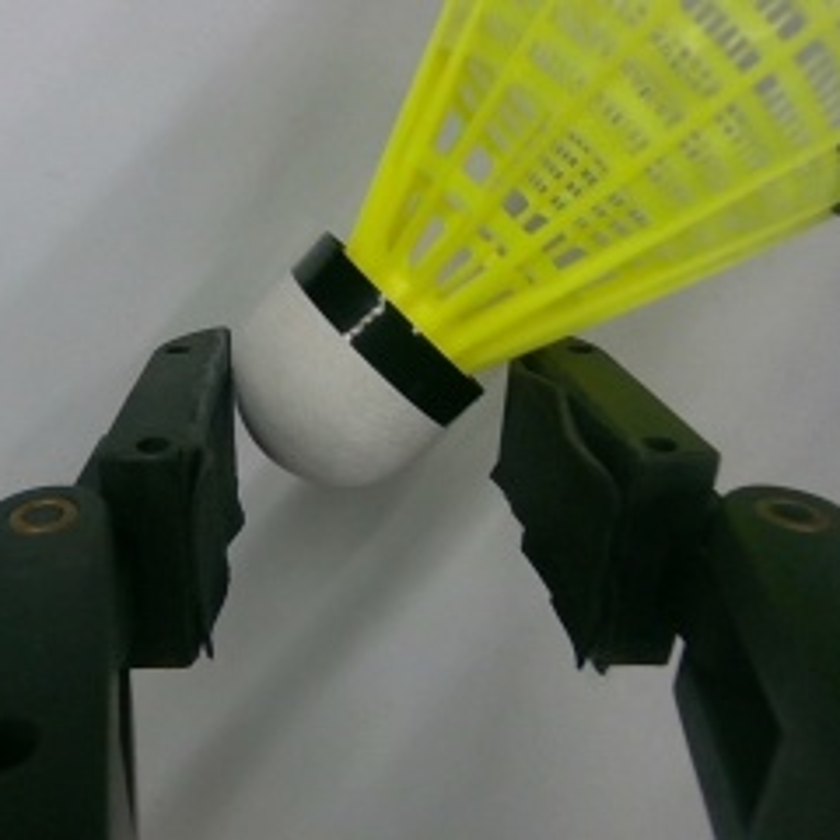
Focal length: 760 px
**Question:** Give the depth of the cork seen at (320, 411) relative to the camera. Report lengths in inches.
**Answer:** 3in

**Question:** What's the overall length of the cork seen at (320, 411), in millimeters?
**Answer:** 23mm

